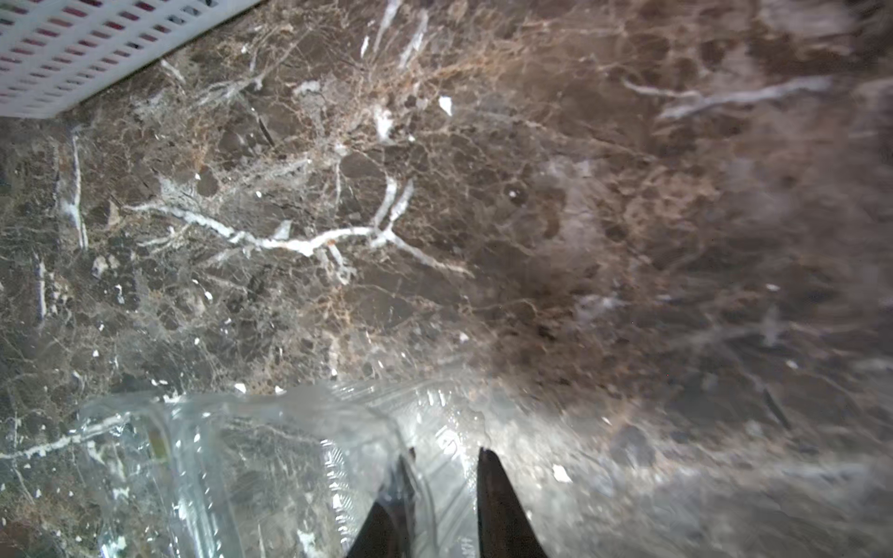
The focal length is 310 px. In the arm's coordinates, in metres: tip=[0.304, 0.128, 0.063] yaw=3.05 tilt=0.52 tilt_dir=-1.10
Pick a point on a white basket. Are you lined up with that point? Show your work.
White basket: pixel (72, 45)
Going straight down, the gripper lands at: (476, 401)
Offset right in the image ≈ -0.204 m
Offset up in the image ≈ 0.163 m
Image right, in the arm's axes = (cos(yaw), sin(yaw)) = (cos(3.05), sin(3.05)) = (-0.996, 0.091)
Image up, in the arm's axes = (-sin(yaw), cos(yaw)) = (-0.091, -0.996)
Move = offset right × image right + offset up × image up = -0.204 × (-0.996, 0.091) + 0.163 × (-0.091, -0.996) = (0.188, -0.181) m
Target = tip + move = (0.304, 0.128) + (0.188, -0.181) = (0.492, -0.053) m
Distance to move = √(0.188² + (-0.181)²) = 0.261 m
Lined up (within 0.02 m)? 0.261 ≥ 0.02, so no
